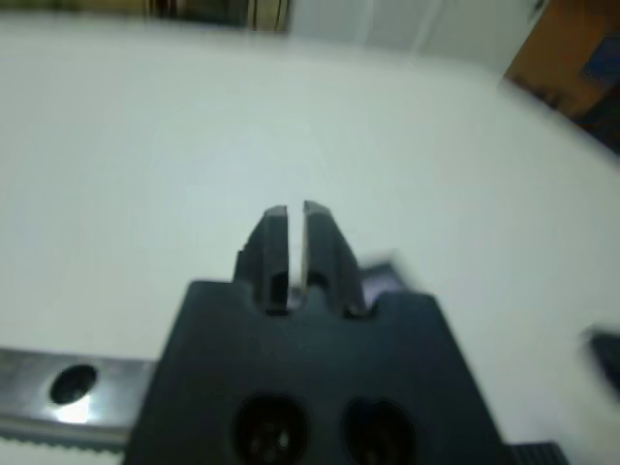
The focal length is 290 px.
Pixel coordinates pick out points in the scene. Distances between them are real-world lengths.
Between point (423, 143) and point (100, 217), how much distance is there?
35.9 cm

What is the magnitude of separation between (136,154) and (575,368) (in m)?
0.370

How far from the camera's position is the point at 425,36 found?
2940mm

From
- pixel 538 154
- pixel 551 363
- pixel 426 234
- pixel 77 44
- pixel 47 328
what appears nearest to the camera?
pixel 47 328

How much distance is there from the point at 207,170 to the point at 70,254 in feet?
0.384

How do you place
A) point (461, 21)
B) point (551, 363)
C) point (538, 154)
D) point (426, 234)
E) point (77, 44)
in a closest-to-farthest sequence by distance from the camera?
1. point (551, 363)
2. point (426, 234)
3. point (77, 44)
4. point (538, 154)
5. point (461, 21)

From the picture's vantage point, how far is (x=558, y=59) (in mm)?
1738

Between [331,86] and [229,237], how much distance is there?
12.80 inches

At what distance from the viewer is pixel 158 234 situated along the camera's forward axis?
7.64 inches

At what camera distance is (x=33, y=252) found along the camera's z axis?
16.8 cm

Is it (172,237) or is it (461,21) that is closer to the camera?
(172,237)

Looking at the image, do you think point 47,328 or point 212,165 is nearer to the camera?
point 47,328

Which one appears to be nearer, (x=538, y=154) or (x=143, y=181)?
(x=143, y=181)

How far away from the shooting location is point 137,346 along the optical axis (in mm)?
148

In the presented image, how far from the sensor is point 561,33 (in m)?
1.717

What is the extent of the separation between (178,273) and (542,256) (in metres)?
0.319

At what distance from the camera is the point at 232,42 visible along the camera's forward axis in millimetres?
464

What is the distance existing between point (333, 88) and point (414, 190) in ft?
0.718

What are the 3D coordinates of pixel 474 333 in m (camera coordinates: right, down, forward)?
(0.122, 0.068, 0.195)

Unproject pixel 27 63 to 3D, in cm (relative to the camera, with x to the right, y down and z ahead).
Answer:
(-29.1, -18.6, 29.7)

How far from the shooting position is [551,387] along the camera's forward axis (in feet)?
0.586

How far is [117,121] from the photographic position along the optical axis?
0.861 feet

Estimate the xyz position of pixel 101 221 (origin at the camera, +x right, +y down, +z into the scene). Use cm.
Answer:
(-13.0, -0.9, 19.1)
